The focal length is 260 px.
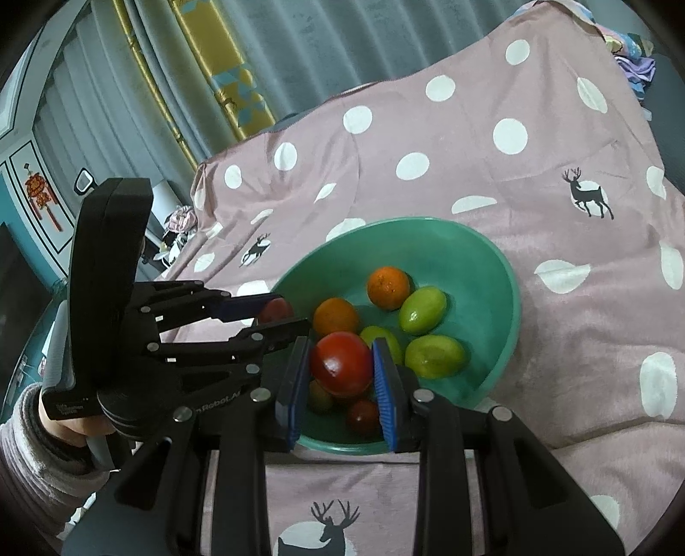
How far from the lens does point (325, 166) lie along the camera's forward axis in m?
0.57

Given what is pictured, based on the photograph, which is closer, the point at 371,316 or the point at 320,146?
the point at 371,316

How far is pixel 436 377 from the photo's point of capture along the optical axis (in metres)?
0.18

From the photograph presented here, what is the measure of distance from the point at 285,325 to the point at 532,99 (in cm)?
50.9

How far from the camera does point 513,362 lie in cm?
16.9

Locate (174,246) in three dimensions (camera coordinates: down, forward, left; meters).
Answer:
(-0.118, 0.799, 0.614)

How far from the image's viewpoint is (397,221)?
242mm

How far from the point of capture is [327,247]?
26.0cm

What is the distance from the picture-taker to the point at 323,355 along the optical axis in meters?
0.11

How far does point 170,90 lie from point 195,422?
1329 millimetres

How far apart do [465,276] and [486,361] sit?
7.7 cm

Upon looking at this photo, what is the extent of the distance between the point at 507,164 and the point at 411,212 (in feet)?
0.66

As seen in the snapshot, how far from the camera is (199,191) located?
70.1cm

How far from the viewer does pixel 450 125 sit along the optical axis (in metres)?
0.41

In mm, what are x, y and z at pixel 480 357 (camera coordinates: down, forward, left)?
(61, 178, -105)

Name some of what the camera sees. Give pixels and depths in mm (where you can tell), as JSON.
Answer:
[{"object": "green bowl", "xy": [505, 317]}, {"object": "bright red tomato", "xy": [341, 364], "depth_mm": 105}]

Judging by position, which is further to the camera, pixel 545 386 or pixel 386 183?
pixel 386 183

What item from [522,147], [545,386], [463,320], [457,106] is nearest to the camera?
[545,386]
